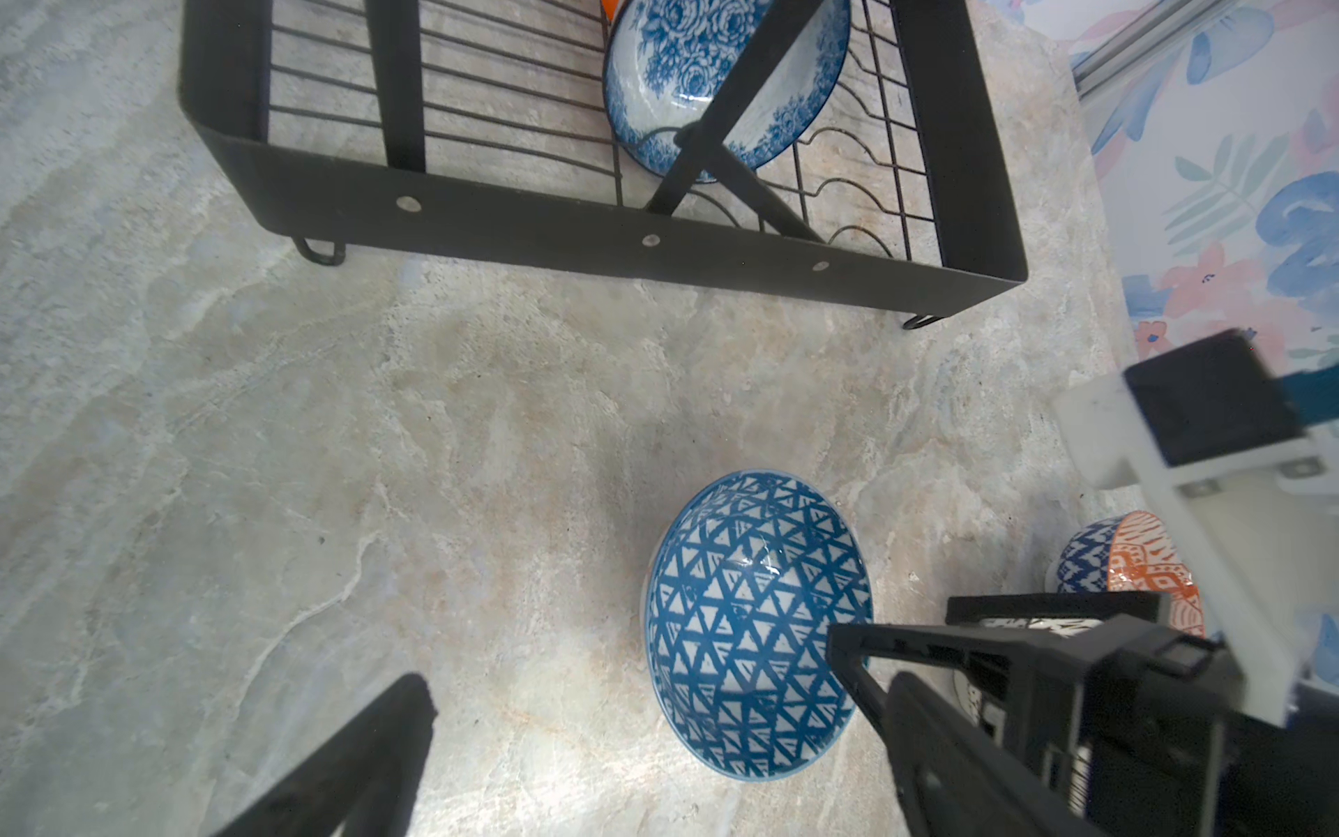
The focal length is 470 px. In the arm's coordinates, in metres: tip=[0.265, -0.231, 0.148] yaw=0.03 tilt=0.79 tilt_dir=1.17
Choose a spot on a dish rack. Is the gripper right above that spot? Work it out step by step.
Dish rack: pixel (508, 217)
Where the gripper would land: (539, 617)
Gap right in the image ≈ -0.030 m
Gap up in the image ≈ 0.147 m
Image right, in the arm's axes = (cos(yaw), sin(yaw)) = (cos(0.03), sin(0.03)) = (1.000, 0.030)
Image up, in the arm's axes = (-sin(yaw), cos(yaw)) = (-0.030, 1.000)
Move = gap right · image right + gap up · image up = -0.030 · (1.000, 0.030) + 0.147 · (-0.030, 1.000) = (-0.034, 0.146) m
New position = tip + move = (0.265, -0.231) + (-0.034, 0.146) = (0.231, -0.085) m
Length of the move = √((-0.034)² + 0.146²) = 0.150 m
Lined up (within 0.02 m)? 0.150 ≥ 0.02, so no
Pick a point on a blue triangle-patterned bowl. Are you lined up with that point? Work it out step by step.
Blue triangle-patterned bowl: pixel (754, 623)
Where the gripper would land: (539, 617)
Gap right in the image ≈ 0.110 m
Gap up in the image ≈ -0.007 m
Image right, in the arm's axes = (cos(yaw), sin(yaw)) = (cos(0.03), sin(0.03)) = (1.000, 0.030)
Image up, in the arm's axes = (-sin(yaw), cos(yaw)) = (-0.030, 1.000)
Move = gap right · image right + gap up · image up = 0.110 · (1.000, 0.030) + (-0.007) · (-0.030, 1.000) = (0.110, -0.004) m
New position = tip + move = (0.265, -0.231) + (0.110, -0.004) = (0.375, -0.235) m
Length of the move = √(0.110² + (-0.004)²) = 0.110 m
Lined up (within 0.02 m)? 0.110 ≥ 0.02, so no
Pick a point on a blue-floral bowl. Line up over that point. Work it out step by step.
Blue-floral bowl: pixel (696, 79)
Where the gripper would land: (539, 617)
Gap right in the image ≈ 0.066 m
Gap up in the image ≈ 0.273 m
Image right, in the arm's axes = (cos(yaw), sin(yaw)) = (cos(0.03), sin(0.03)) = (1.000, 0.030)
Image up, in the arm's axes = (-sin(yaw), cos(yaw)) = (-0.030, 1.000)
Move = gap right · image right + gap up · image up = 0.066 · (1.000, 0.030) + 0.273 · (-0.030, 1.000) = (0.058, 0.275) m
New position = tip + move = (0.265, -0.231) + (0.058, 0.275) = (0.323, 0.044) m
Length of the move = √(0.058² + 0.275²) = 0.281 m
Lined up already (within 0.02 m)? 0.281 ≥ 0.02, so no
